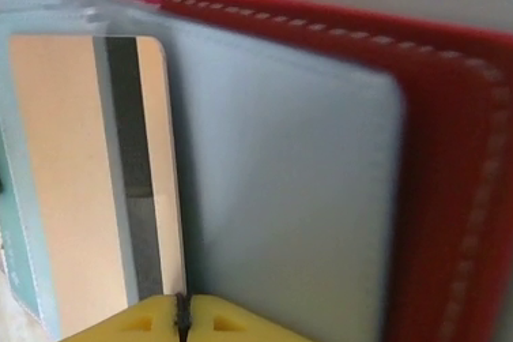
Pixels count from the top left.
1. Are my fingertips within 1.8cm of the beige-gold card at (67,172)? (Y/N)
N
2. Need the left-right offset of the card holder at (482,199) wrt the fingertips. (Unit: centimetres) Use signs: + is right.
3.2
